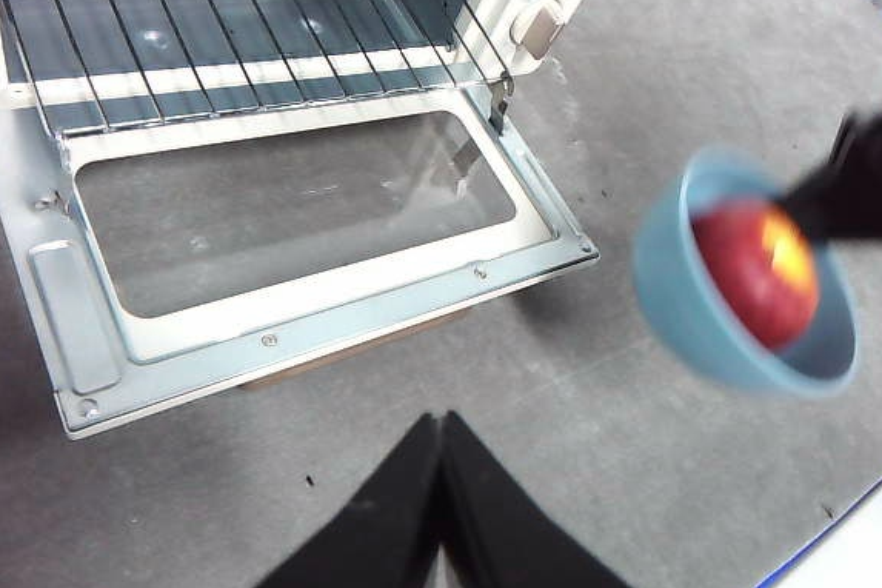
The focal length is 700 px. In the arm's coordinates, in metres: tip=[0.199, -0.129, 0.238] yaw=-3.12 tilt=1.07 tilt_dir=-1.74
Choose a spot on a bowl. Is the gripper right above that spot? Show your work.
Bowl: pixel (674, 291)
Spot straight below the gripper: below the image
Offset right in the image: about 0.151 m
Offset up in the image: about 0.140 m
Image right, in the arm's axes = (cos(yaw), sin(yaw)) = (cos(-3.12), sin(-3.12)) = (-1.000, -0.022)
Image up, in the arm's axes = (-sin(yaw), cos(yaw)) = (0.022, -1.000)
Move = offset right * image right + offset up * image up = 0.151 * (-1.000, -0.022) + 0.140 * (0.022, -1.000) = (-0.148, -0.143) m
Target = tip + move = (0.199, -0.129) + (-0.148, -0.143) = (0.051, -0.272) m
Distance to move = sqrt((-0.148)^2 + (-0.143)^2) = 0.206 m
Lined up (within 0.02 m)? 0.206 >= 0.02, so no
